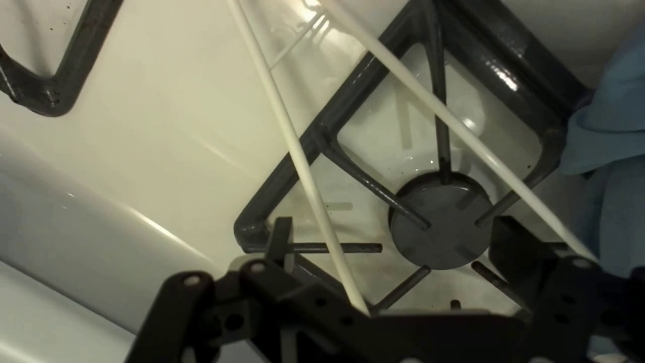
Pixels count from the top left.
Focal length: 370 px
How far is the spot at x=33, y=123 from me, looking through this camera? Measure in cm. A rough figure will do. Roughly 28cm from the viewpoint.
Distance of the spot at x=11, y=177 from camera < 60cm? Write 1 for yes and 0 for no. 1
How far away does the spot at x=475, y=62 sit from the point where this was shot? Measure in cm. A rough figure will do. About 23cm.
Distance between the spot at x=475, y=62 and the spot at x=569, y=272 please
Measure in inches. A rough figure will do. Best guess: 6in.
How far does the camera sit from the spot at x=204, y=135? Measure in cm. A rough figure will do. The camera is 27cm from the spot at x=204, y=135.
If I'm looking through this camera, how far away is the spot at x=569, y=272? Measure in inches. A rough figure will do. I'd say 4in.
